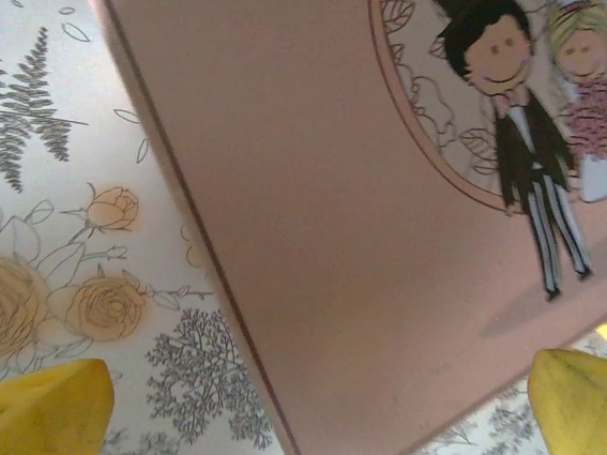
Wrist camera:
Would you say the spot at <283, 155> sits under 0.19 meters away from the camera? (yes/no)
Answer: Yes
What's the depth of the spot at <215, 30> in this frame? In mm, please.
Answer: That's 94 millimeters.
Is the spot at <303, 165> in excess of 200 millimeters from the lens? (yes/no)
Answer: No
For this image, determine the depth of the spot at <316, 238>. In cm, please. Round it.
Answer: Maybe 10 centimeters.
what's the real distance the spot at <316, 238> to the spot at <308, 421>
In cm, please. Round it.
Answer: It comes to 5 centimeters.
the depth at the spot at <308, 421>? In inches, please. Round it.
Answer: The spot at <308, 421> sits about 4 inches away.
